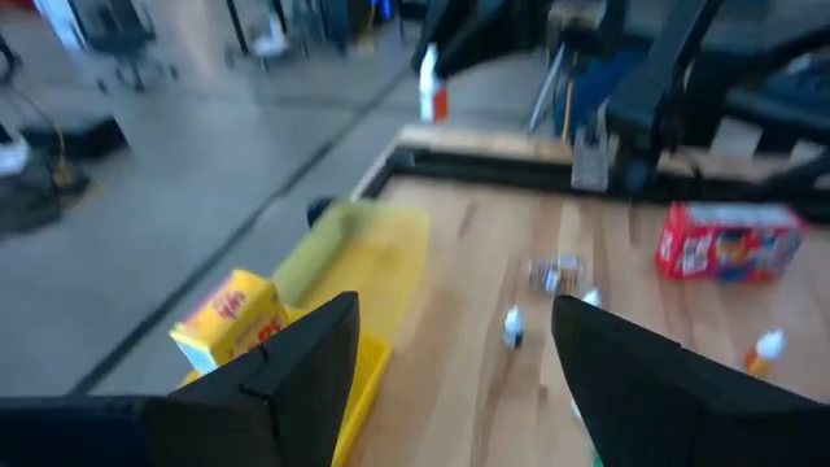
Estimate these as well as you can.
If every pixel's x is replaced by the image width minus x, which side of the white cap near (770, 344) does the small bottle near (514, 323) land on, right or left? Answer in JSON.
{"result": "right"}
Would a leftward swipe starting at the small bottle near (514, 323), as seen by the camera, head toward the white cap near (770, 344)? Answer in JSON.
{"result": "no"}
